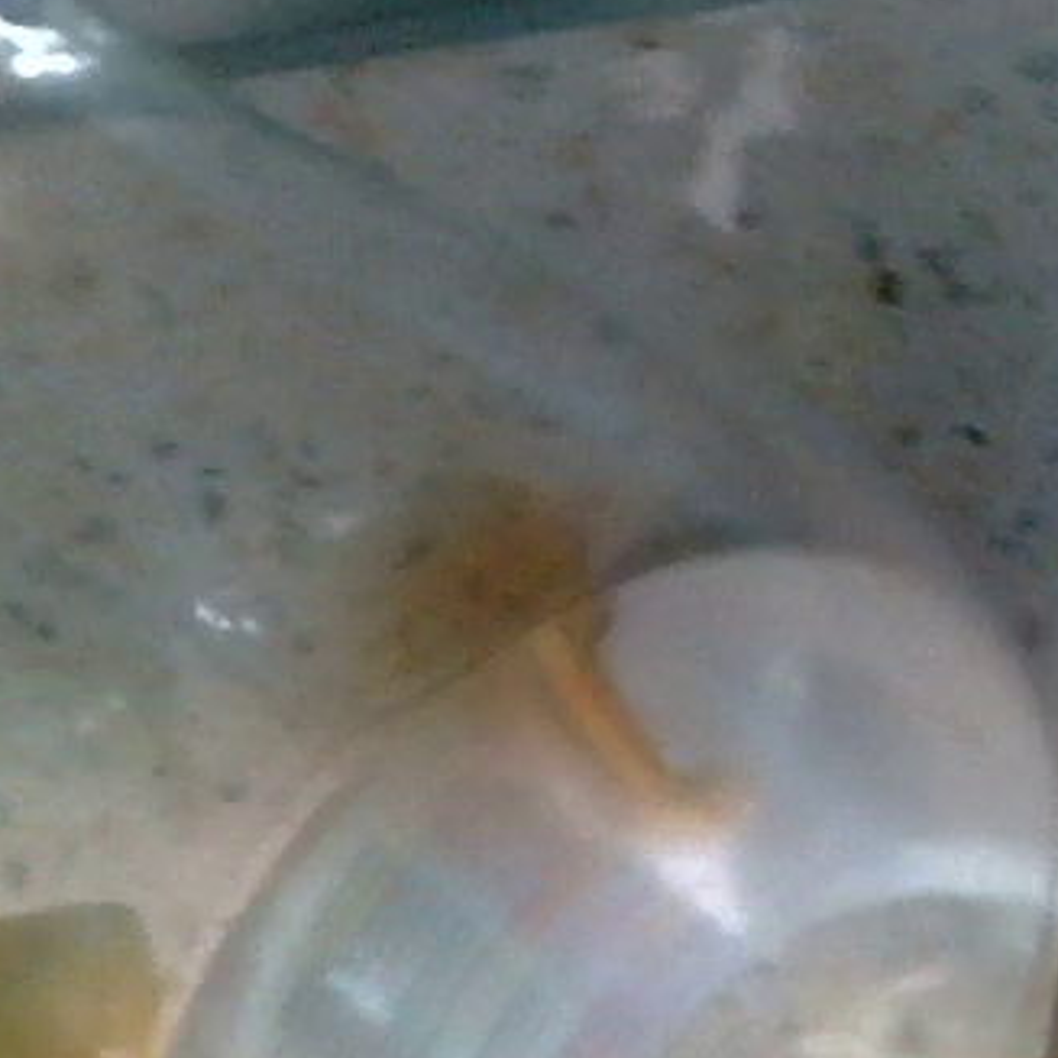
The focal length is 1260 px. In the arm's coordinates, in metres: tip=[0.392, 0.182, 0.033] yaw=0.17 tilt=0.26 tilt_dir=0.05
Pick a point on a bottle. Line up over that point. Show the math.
Bottle: pixel (664, 1004)
Spot straight below the gripper: (647, 775)
Offset right in the picture ≈ 0.001 m
Offset up in the picture ≈ -0.028 m
Picture right, in the arm's axes = (cos(yaw), sin(yaw)) = (cos(0.17), sin(0.17)) = (0.986, 0.169)
Picture up, in the arm's axes = (-sin(yaw), cos(yaw)) = (-0.169, 0.986)
Move = offset right * picture right + offset up * picture up = 0.001 * (0.986, 0.169) + (-0.028) * (-0.169, 0.986) = (0.006, -0.027) m
Goal = tip + move = (0.392, 0.182) + (0.006, -0.027) = (0.398, 0.155) m
Length of the move = sqrt(0.006^2 + (-0.027)^2) = 0.028 m
Lined up before moving (within 0.02 m)? 0.028 >= 0.02, so no
